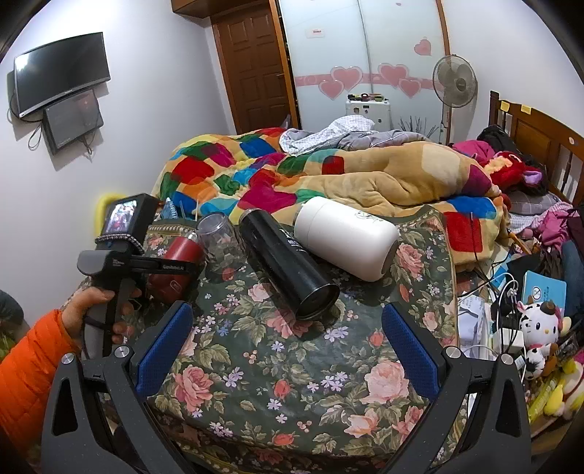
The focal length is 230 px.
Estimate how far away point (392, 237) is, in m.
0.247
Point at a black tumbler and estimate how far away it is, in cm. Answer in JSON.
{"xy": [309, 292], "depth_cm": 23.4}
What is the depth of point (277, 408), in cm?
19.7
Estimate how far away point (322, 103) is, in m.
1.775
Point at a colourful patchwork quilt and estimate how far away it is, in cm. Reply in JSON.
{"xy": [230, 175], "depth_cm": 86.9}
